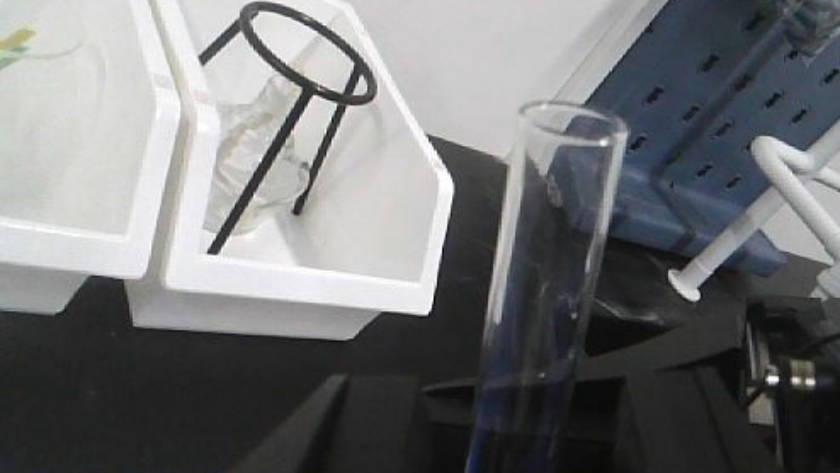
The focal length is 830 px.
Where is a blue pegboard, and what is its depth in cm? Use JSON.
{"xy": [711, 79], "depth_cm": 86.9}
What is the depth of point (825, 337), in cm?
19.3
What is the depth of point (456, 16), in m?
0.70
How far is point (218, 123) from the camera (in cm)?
37.3
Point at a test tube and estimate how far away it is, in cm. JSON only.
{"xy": [568, 148], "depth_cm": 12.3}
